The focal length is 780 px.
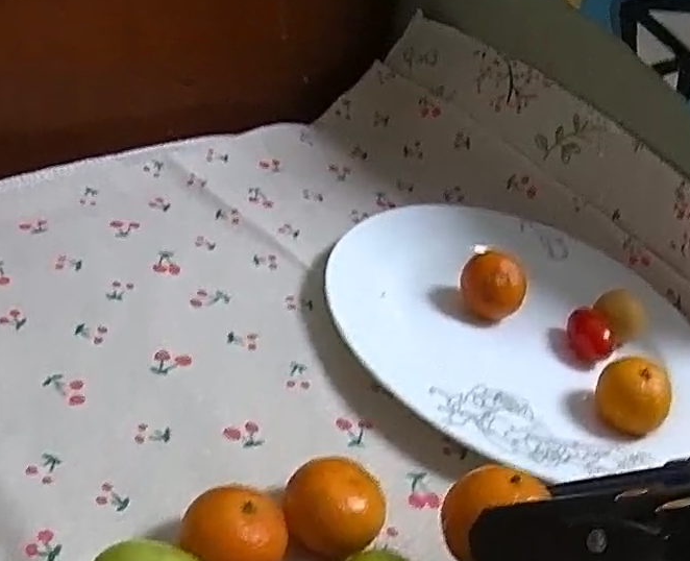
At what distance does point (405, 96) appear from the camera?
49.4 centimetres

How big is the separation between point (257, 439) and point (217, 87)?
261 millimetres

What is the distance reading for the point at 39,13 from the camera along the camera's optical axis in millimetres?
364

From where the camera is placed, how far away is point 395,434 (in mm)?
291

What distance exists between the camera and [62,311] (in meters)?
0.302

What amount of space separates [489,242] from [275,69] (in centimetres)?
17.2

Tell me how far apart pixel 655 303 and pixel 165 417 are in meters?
0.274

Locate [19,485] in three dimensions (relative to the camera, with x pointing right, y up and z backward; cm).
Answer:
(-10.3, -6.4, -22.6)

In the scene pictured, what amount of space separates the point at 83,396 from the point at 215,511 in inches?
3.28

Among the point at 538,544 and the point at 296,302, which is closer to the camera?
the point at 538,544

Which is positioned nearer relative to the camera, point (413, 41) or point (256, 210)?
point (256, 210)

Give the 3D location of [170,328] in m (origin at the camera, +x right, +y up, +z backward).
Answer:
(-0.070, -0.019, -0.309)

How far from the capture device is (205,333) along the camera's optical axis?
0.313 m

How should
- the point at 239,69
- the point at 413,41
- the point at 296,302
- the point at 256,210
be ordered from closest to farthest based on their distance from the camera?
the point at 296,302 → the point at 256,210 → the point at 239,69 → the point at 413,41

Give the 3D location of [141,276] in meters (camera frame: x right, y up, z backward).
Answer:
(-0.089, 0.002, -0.334)

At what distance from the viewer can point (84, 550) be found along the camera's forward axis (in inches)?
8.36

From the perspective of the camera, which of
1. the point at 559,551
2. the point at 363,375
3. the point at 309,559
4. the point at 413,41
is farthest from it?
the point at 413,41

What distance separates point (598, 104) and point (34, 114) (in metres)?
0.311

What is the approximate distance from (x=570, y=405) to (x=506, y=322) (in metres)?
0.057

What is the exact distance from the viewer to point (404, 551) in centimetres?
24.5

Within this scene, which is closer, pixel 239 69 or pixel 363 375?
pixel 363 375

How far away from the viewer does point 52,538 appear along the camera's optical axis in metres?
0.213

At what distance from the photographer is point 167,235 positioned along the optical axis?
0.366 metres
